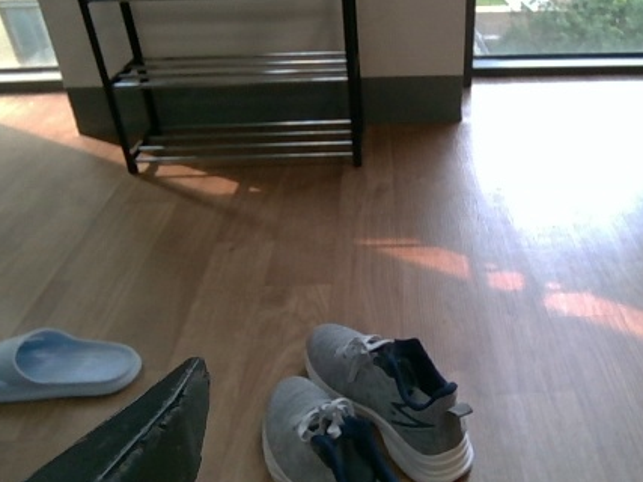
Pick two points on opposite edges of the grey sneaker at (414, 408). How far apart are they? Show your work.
Physical size ≈ 24.8 cm
Endpoints: (330, 324), (471, 466)
Apparent size = √((471 - 330)² + (466 - 324)²) = 200 px
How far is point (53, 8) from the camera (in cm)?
129.6
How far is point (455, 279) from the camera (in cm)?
95.4
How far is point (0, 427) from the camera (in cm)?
71.5
